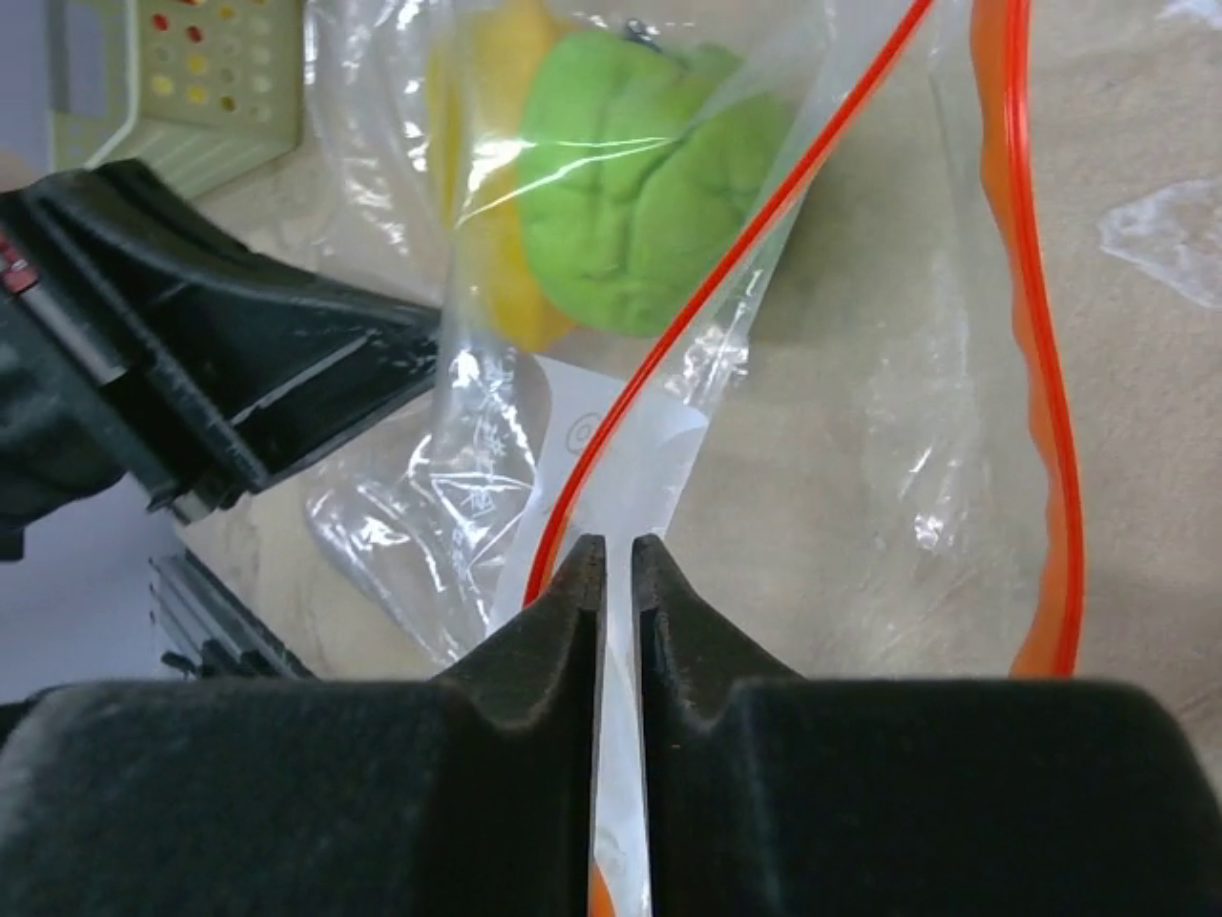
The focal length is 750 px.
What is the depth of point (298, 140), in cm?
42.2
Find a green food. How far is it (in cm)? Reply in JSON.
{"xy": [638, 186], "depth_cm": 17.3}
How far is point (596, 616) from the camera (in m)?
0.109
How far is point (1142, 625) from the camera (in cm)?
14.0
